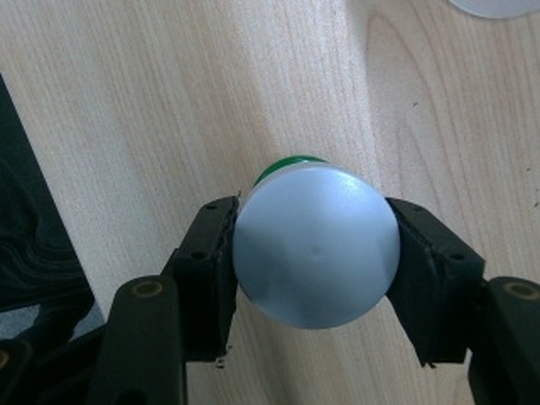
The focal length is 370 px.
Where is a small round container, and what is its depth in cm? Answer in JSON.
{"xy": [314, 253], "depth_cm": 8.4}
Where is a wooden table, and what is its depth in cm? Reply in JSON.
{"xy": [468, 108], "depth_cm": 13.2}
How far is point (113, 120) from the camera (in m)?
0.133
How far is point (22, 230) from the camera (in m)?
0.238
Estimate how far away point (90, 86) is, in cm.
13.0
